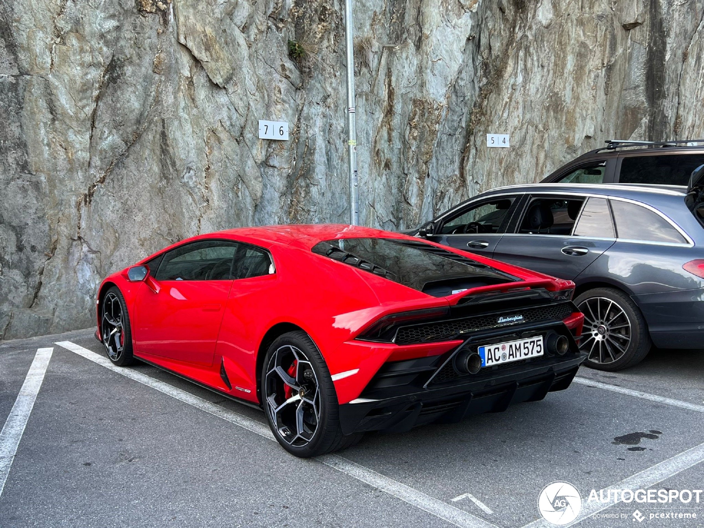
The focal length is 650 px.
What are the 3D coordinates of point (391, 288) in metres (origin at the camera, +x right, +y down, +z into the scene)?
(0.22, 0.14, 3.56)

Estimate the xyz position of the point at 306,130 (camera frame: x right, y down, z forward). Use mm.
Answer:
(-769, -2243, 10836)

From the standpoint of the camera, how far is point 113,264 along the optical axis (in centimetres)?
857

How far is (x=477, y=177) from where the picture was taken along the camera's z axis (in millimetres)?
13891

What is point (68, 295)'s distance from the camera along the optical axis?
26.7 ft

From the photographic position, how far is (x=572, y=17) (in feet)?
49.3

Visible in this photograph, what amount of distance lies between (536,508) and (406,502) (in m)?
0.62

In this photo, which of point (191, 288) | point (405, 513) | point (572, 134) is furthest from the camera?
point (572, 134)

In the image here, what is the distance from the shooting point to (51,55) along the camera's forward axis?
7.95 meters

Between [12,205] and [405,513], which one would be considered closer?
[405,513]

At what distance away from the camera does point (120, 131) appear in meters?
8.59

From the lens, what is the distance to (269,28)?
34.3 ft

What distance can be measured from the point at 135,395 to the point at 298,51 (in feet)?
24.3

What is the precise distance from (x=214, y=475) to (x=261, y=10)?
338 inches

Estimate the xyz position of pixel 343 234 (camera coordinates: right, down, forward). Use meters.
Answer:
(-0.06, -0.21, 4.61)

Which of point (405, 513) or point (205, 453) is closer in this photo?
point (405, 513)

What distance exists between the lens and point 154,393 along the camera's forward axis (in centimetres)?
502

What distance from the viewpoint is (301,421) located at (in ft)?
12.2

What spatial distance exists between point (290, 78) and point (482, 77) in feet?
17.1

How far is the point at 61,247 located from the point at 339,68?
19.0 ft

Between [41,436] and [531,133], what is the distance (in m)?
12.8

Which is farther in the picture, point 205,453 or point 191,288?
point 191,288

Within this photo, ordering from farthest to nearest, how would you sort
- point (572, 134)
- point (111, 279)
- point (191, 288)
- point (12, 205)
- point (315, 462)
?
point (572, 134) → point (12, 205) → point (111, 279) → point (191, 288) → point (315, 462)
